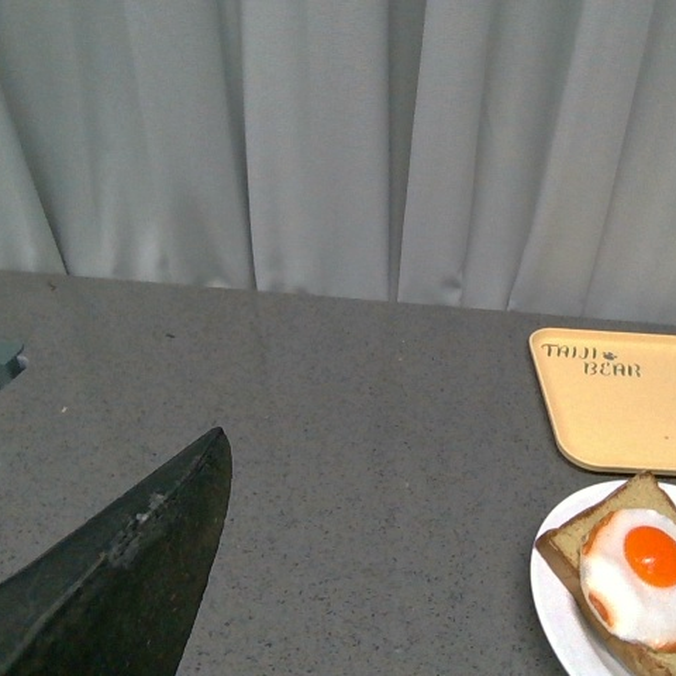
- Across and up/down, how far is the plate near (582, 651) from where the TCP is pointing? Tell me briefly.
- The move is 9 cm right and 26 cm down.
- Along the gripper's axis, how far is the plate near (582, 651) ahead of the jaws? Tell me briefly.
- Around 12 cm forward.
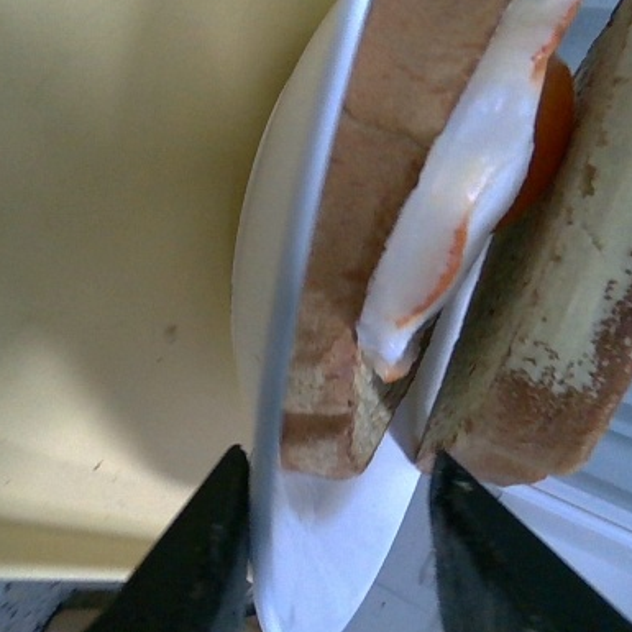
- Across and up/down, how far is the plate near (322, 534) from where the TCP is pointing? Tell me briefly.
- The move is 0 cm left and 3 cm down.
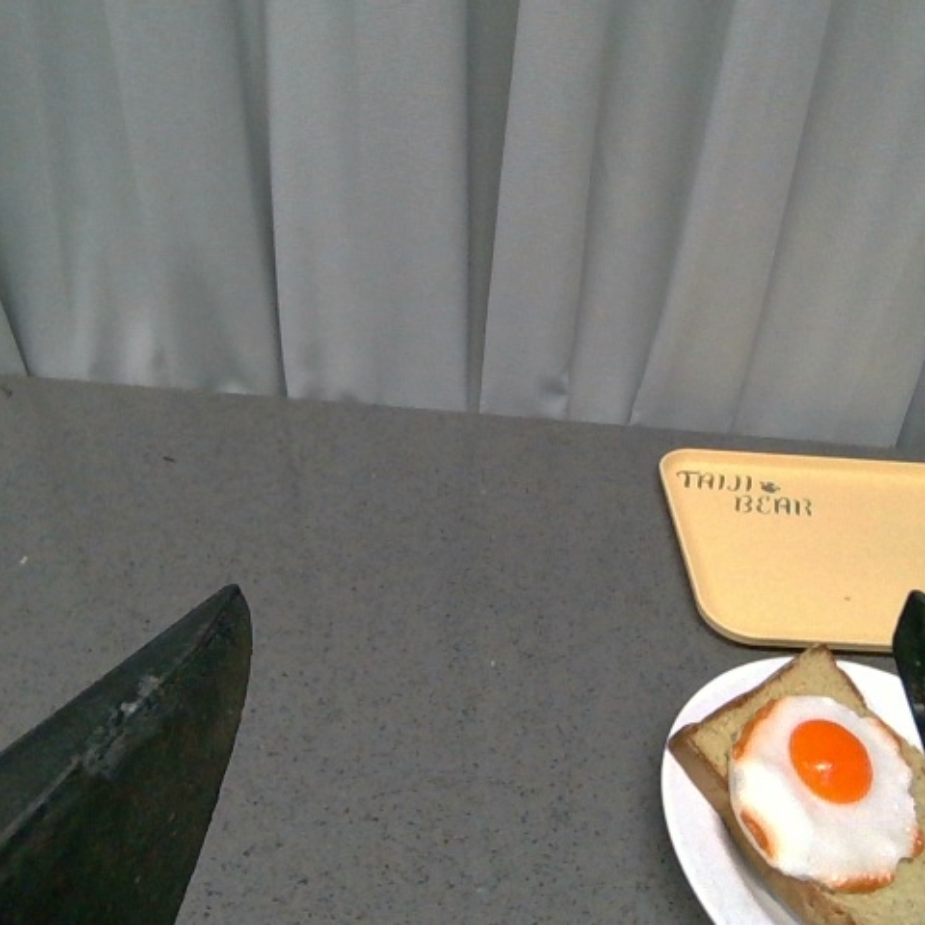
- Across and up/down, how far is the plate near (731, 891) from where the TCP is pointing? Tell me briefly.
- The move is 9 cm right and 26 cm down.
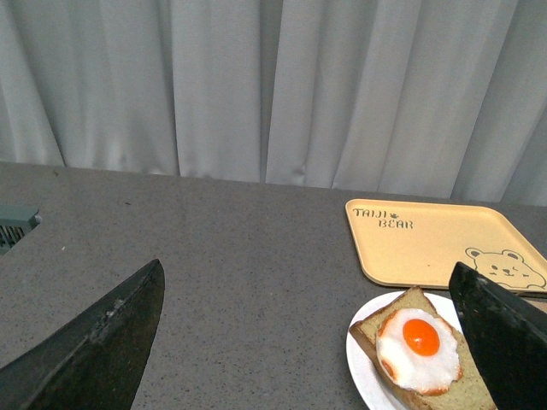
- Across and up/down, how far is the plate near (374, 392) from where the TCP is pointing? Tell me briefly.
- The move is 9 cm right and 26 cm down.
